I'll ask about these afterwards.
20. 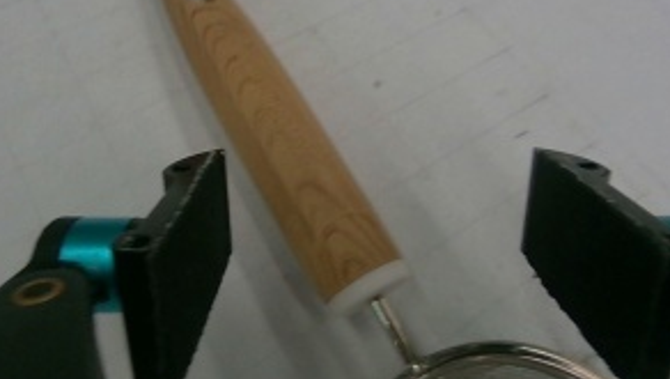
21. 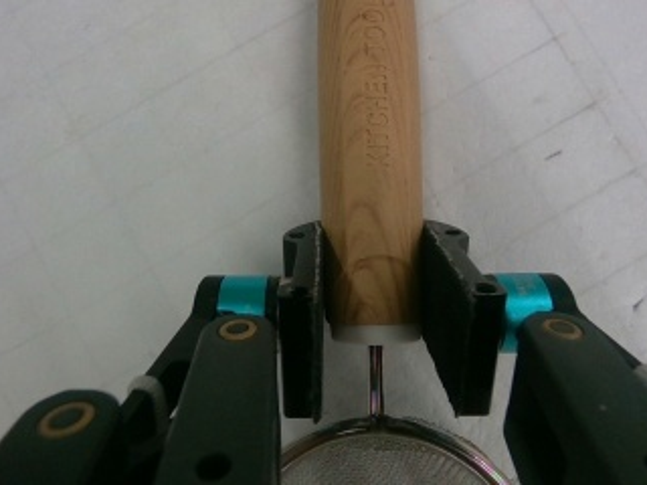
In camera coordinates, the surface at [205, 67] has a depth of 11.2 cm.
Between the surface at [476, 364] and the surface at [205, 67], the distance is 9.5 cm.
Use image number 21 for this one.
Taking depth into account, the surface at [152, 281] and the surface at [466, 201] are 8.1 cm apart.
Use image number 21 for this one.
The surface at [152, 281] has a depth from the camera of 11.0 cm.
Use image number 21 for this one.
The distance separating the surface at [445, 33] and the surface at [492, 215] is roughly 4.8 cm.
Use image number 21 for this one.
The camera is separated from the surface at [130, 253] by 11.0 cm.
